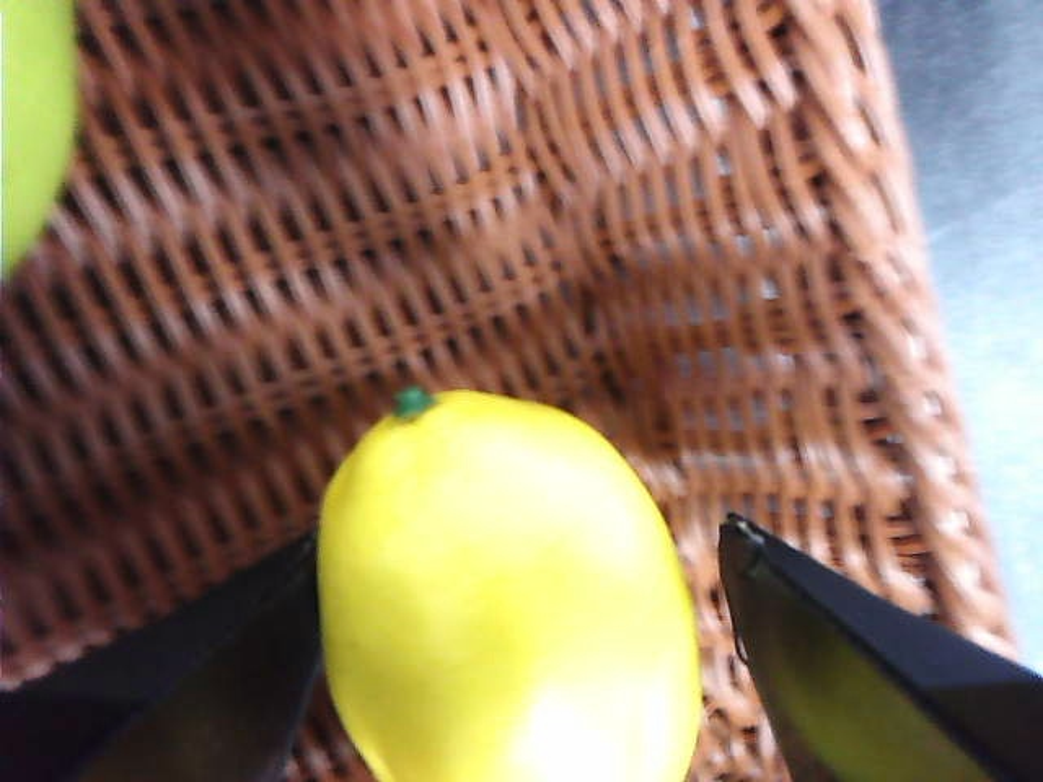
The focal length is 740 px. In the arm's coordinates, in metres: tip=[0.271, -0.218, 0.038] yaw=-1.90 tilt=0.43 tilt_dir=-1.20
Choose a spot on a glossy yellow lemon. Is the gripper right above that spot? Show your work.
Glossy yellow lemon: at (506, 603)
Where the gripper would land: (533, 541)
Offset right in the image ≈ -0.014 m
Offset up in the image ≈ 0.001 m
Image right, in the arm's axes = (cos(yaw), sin(yaw)) = (cos(-1.90), sin(-1.90)) = (-0.323, -0.946)
Image up, in the arm's axes = (-sin(yaw), cos(yaw)) = (0.946, -0.323)
Move = offset right * image right + offset up * image up = -0.014 * (-0.323, -0.946) + 0.001 * (0.946, -0.323) = (0.005, 0.013) m
Target = tip + move = (0.271, -0.218) + (0.005, 0.013) = (0.276, -0.205) m
Distance to move = sqrt(0.005^2 + 0.013^2) = 0.014 m
Lined up (within 0.02 m)? 0.014 < 0.02, so yes
